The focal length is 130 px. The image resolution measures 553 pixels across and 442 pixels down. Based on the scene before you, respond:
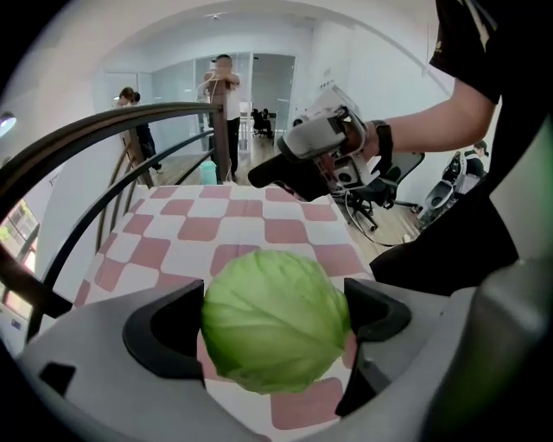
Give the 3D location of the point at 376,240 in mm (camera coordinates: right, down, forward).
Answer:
(1122, 237, 1232)

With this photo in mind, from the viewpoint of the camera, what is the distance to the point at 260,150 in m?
3.171

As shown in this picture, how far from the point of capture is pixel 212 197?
0.331 meters

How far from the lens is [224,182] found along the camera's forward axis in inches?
58.97

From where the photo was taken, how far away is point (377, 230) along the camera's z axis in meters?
1.339

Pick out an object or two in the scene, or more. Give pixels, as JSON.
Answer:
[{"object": "cabbage", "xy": [275, 318]}]

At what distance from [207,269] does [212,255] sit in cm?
2.7

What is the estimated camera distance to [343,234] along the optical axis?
0.860 ft

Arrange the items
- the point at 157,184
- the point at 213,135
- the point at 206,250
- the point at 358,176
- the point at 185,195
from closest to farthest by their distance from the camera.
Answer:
the point at 358,176 < the point at 206,250 < the point at 185,195 < the point at 213,135 < the point at 157,184

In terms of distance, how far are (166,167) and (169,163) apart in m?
0.209

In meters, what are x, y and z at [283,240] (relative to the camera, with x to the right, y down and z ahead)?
(0.016, 0.041, 0.249)

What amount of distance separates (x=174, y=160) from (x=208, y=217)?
3.829m

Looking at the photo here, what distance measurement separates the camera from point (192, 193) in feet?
1.102

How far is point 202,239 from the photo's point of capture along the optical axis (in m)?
0.235

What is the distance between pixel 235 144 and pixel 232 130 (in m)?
0.219

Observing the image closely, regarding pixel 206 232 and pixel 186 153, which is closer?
pixel 206 232

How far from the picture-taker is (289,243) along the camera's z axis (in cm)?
24.5

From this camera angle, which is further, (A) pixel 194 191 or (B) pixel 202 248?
(A) pixel 194 191
